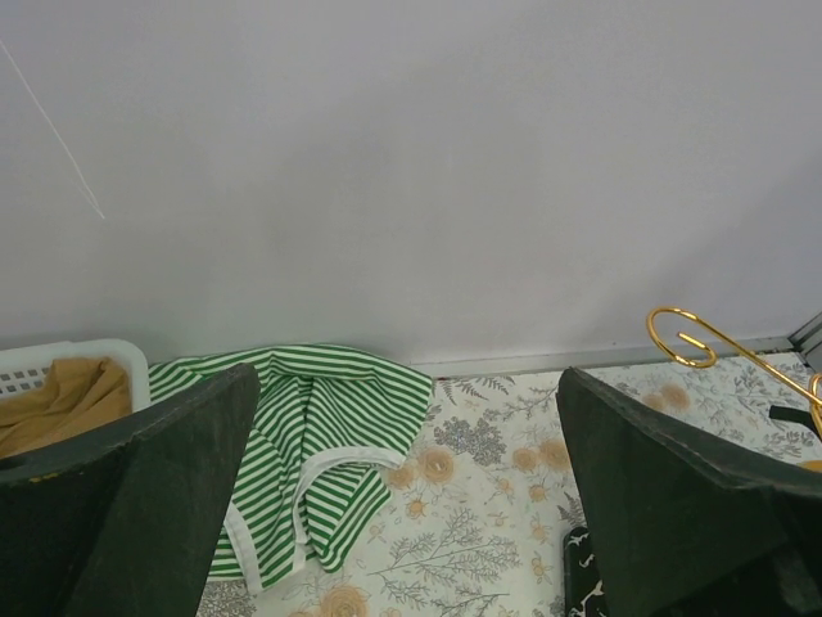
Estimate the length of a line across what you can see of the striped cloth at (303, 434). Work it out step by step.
Physical size ≈ 23.3 cm
Endpoints: (279, 347), (340, 566)
Size in pixels = √((340 - 279)² + (566 - 347)²) = 227 px
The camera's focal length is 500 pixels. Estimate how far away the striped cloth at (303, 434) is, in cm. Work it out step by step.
Depth = focal length × physical size / size in pixels = 500 × 23.3 / 227 = 51.3 cm
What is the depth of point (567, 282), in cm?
57.7
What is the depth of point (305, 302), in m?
0.516
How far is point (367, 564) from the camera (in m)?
0.475
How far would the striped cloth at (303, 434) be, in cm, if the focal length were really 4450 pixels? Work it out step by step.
Depth = focal length × physical size / size in pixels = 4450 × 23.3 / 227 = 456.8 cm
